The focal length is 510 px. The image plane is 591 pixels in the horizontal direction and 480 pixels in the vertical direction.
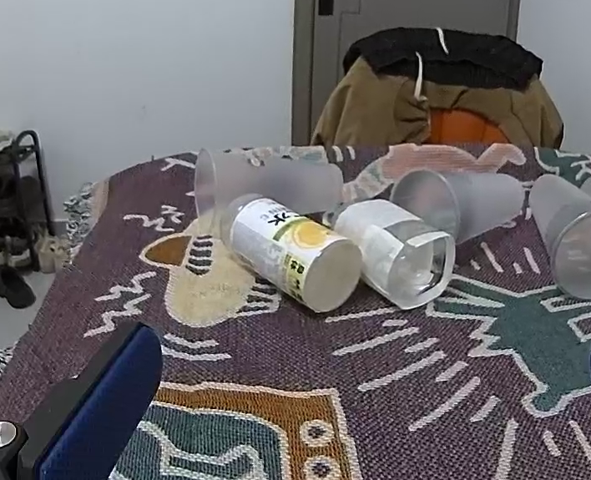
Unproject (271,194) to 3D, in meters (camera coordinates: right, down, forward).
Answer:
(-0.025, -0.048, 0.544)

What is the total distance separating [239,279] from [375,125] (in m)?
0.87

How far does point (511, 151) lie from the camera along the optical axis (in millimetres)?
688

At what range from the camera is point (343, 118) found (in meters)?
1.23

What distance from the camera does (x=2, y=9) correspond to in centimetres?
162.6

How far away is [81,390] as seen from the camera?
0.293ft

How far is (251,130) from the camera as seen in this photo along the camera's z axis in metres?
1.95

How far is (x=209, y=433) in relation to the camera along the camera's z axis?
299 mm

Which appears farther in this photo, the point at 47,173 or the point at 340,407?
the point at 47,173

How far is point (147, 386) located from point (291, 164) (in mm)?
463

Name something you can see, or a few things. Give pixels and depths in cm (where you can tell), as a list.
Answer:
- patterned cloth (370, 429): 30.0 cm
- printed cup (296, 254): 39.7 cm
- clear cup (401, 254)

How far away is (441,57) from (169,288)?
3.400 feet

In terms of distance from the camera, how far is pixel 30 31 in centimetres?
168.2

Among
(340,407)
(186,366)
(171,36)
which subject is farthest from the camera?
(171,36)

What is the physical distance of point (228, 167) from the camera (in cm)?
51.2

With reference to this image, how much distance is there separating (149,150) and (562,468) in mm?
1904

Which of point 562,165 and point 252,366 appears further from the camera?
point 562,165

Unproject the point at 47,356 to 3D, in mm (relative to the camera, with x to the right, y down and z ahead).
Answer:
(-190, 92, 354)
